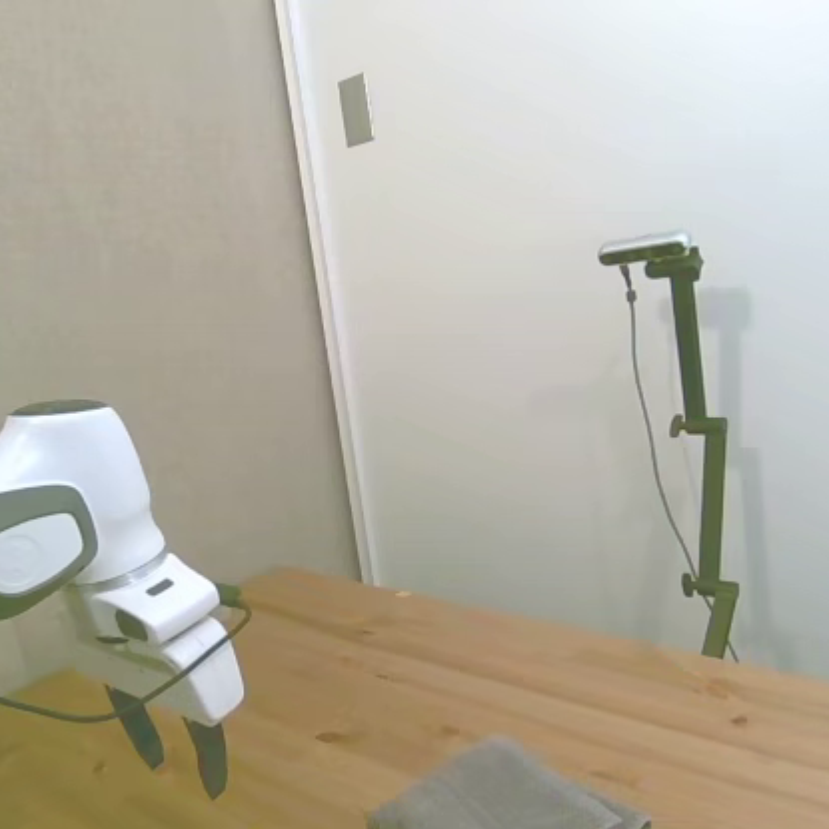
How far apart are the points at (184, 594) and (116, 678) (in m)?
0.135
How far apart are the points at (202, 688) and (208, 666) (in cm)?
1.6
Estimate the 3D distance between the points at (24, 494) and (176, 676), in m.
0.182
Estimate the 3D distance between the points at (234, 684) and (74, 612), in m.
0.136
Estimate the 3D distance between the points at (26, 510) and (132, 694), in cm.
25.2
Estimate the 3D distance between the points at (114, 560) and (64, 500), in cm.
7.2
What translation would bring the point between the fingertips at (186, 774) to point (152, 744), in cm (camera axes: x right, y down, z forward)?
-3.6, -2.1, 1.7
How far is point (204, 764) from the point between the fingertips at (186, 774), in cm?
6.7
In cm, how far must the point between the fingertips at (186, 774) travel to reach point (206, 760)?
6.8
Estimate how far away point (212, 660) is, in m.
0.597
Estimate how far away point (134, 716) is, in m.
0.706
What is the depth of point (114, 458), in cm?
58.2
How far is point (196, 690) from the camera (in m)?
0.591
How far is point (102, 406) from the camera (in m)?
0.589
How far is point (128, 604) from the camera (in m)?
0.588
